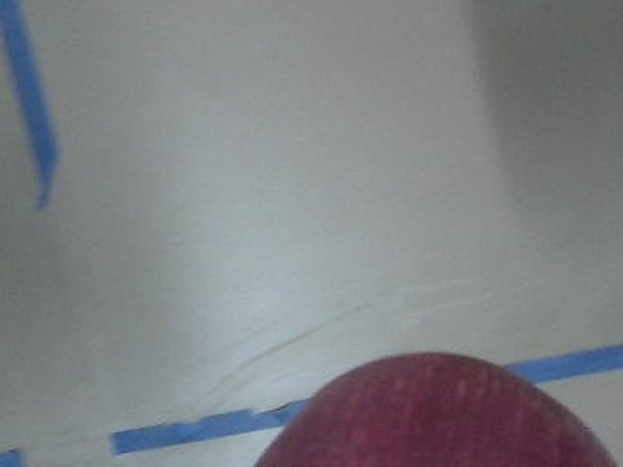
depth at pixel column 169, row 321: 313 mm
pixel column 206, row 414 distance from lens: 322 mm
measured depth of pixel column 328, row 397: 159 mm
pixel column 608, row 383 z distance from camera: 302 mm
